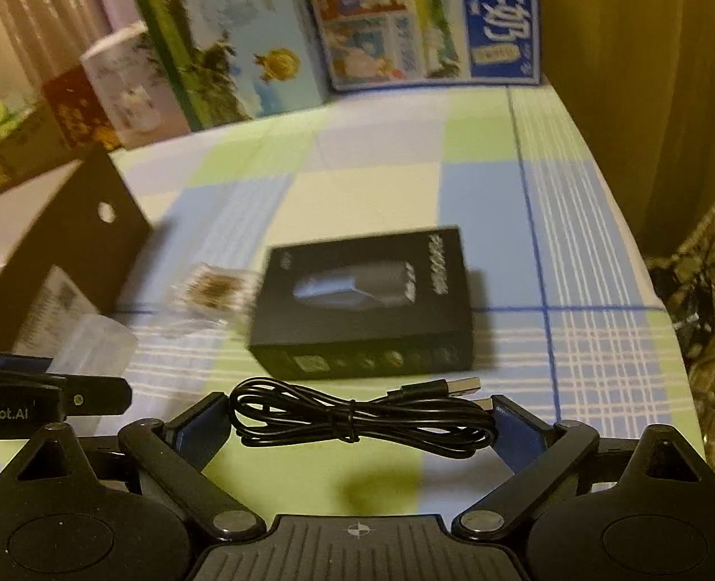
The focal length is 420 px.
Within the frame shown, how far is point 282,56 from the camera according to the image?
459 mm

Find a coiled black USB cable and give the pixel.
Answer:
(359, 416)

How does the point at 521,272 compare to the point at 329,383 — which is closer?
the point at 329,383

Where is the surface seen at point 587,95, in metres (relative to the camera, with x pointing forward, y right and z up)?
(0.539, 0.359, 0.307)

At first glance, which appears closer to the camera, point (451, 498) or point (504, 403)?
point (504, 403)

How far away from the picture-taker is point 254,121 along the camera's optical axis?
0.532 meters

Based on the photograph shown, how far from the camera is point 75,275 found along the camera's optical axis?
0.290 metres

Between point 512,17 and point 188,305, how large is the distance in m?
0.461

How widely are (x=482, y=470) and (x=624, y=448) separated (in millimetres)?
132

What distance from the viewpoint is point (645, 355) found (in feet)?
0.702

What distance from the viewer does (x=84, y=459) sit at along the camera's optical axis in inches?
2.54

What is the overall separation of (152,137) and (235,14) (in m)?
0.240

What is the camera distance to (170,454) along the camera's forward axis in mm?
76

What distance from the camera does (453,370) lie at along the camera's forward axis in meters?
0.234

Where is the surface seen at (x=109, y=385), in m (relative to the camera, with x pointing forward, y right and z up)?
(0.156, -0.106, -0.040)

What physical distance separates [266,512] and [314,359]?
9.0 centimetres

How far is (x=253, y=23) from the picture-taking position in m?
0.424

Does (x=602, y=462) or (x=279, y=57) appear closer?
(x=602, y=462)
